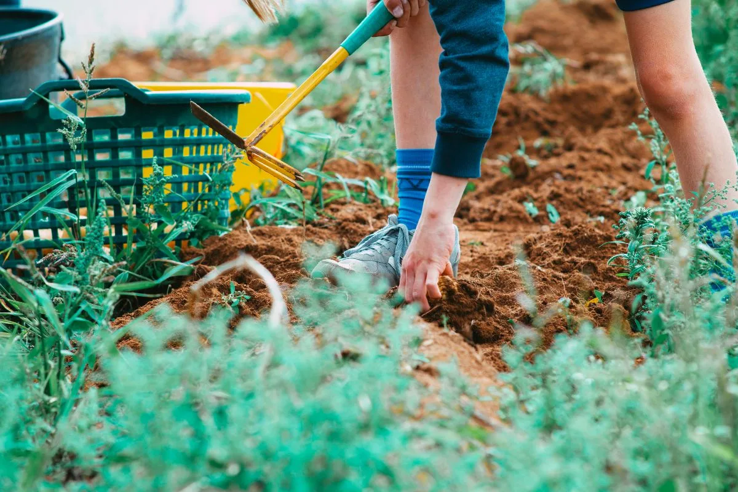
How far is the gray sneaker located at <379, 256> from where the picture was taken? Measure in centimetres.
177.1
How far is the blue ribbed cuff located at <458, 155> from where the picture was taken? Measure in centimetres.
158.8
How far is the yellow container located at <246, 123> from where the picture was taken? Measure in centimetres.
209.7
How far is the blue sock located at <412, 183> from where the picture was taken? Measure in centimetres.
187.9
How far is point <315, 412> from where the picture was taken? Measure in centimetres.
119.9
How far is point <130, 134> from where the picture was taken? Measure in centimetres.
188.6
